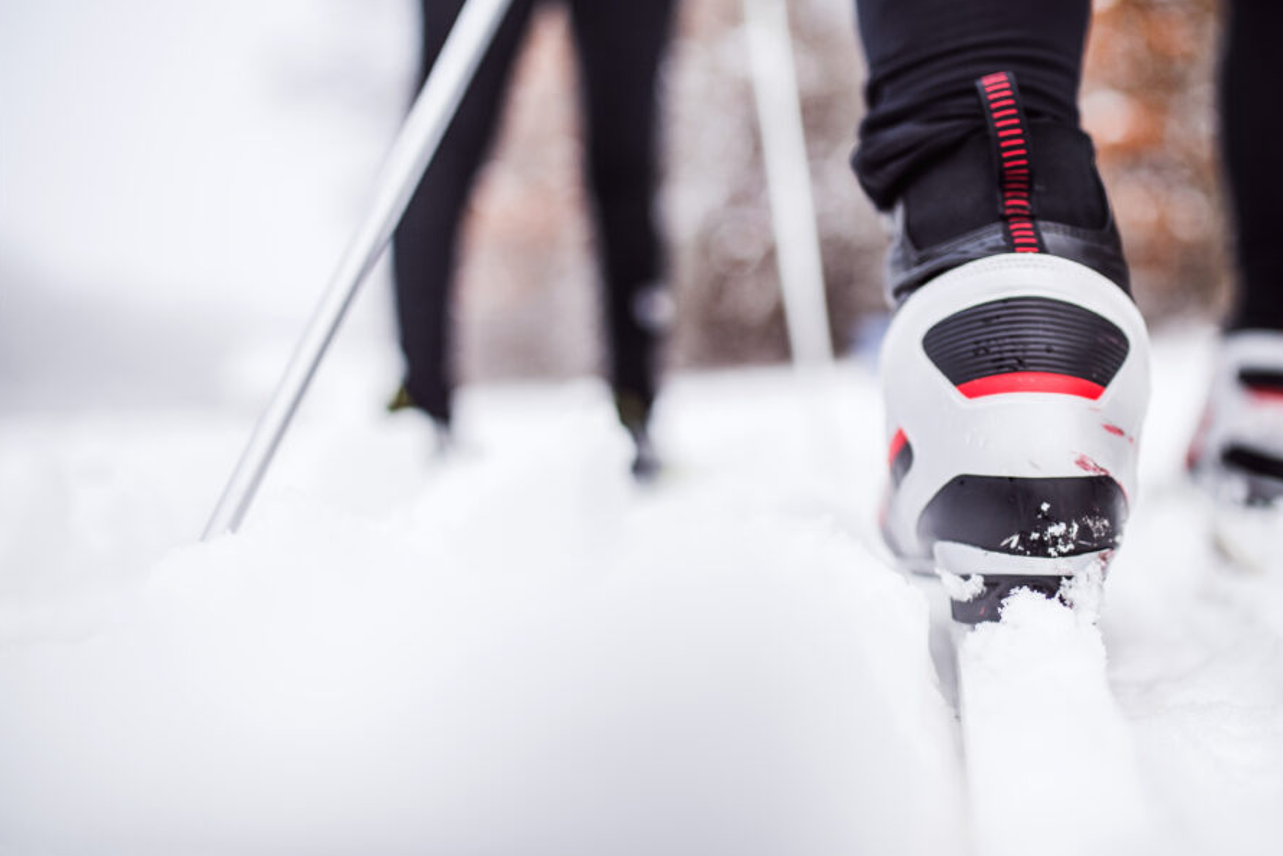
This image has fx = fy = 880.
The camera is separated from the red accent on boot sole at 1032,384 by 12.0 inches.
In this image, the depth of the second ski boot at 1010,393 is roughly 12.0 inches.
The distance of the red accent on boot sole at 1032,384 from the second ski boot at 1010,393 is about 0.3 inches.
The point at 1062,452 appears at a camera distance of 11.8 inches.
The photo places the point at 1044,533 at a depth of 11.7 inches.
From the lens, the point at 361,642 is about 11.7 inches away.
The photo places the point at 344,728 at a depth of 10.6 inches.
